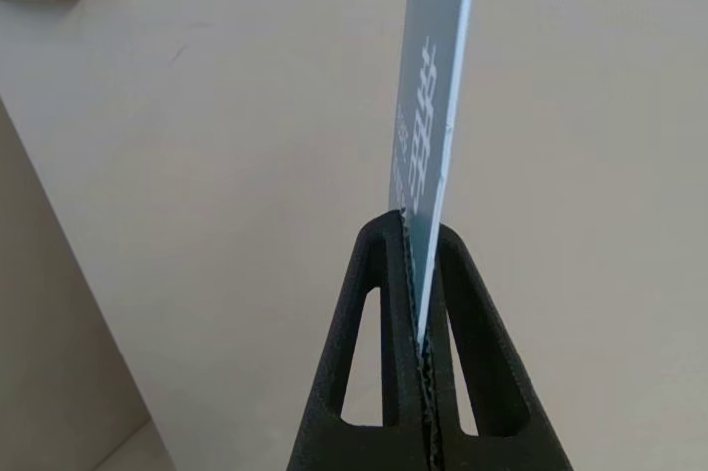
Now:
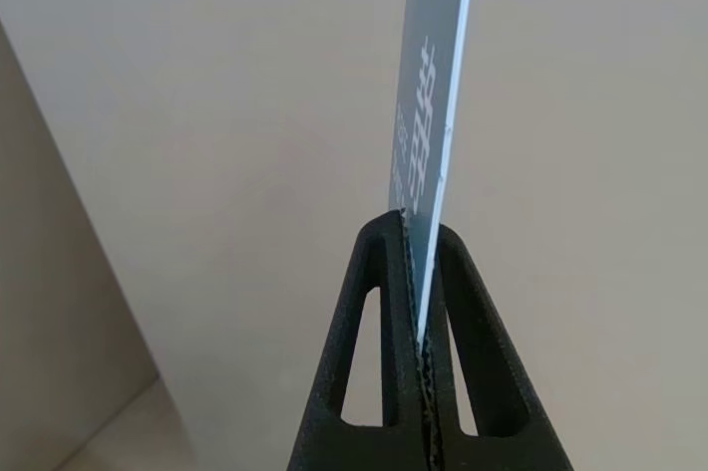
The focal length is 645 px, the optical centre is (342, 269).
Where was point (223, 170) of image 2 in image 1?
[217, 237]
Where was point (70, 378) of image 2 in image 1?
[64, 418]
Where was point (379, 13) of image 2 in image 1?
[367, 101]
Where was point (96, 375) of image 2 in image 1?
[90, 415]
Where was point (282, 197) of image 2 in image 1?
[274, 264]
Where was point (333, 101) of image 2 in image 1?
[323, 179]
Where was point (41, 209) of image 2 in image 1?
[38, 252]
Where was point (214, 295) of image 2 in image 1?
[208, 351]
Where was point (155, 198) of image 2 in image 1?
[149, 260]
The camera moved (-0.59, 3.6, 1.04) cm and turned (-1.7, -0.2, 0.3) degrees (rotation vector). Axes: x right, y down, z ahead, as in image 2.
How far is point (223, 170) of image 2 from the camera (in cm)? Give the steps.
Same point in image 1: (217, 237)
Lens distortion: small
Corrected for the turn = (217, 237) rotated by (1.7, 0.2, -0.3) degrees = (219, 218)
Disparity in y = 218 - 170 = 48 px
Pixels from centre = 218 - 269 = -51 px
Depth = (focal length × move down - pixels from centre × move ahead) / disparity = (645 × 3.6 - (-51) × 1.04) / 48 = (2322 - (-53.04)) / 48 = 2375.04 / 48 = 49.5 cm
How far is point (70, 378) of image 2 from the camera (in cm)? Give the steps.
Same point in image 1: (64, 418)
Lens distortion: small
Corrected for the turn = (64, 418) rotated by (1.7, 0.2, -0.3) degrees = (69, 399)
Disparity in y = 399 - 378 = 21 px
Pixels from centre = 399 - 269 = 130 px
Depth = (focal length × move down - pixels from centre × move ahead) / disparity = (645 × 3.6 - 130 × 1.04) / 21 = (2322 - 135.2) / 21 = 2186.8 / 21 = 104.1 cm
